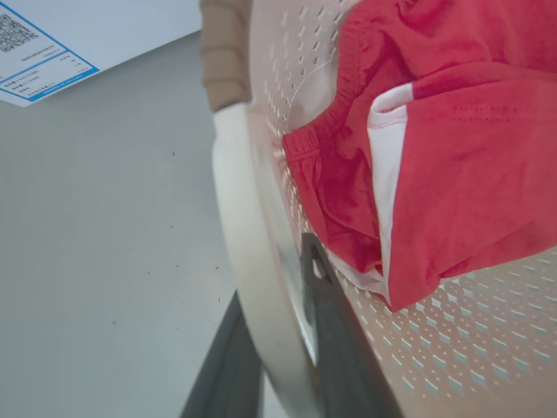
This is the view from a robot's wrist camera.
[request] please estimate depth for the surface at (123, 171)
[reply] The camera is 242 mm from the surface at (123, 171).
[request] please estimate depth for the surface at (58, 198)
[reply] The camera is 246 mm from the surface at (58, 198).
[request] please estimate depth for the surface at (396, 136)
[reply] The camera is 110 mm from the surface at (396, 136).
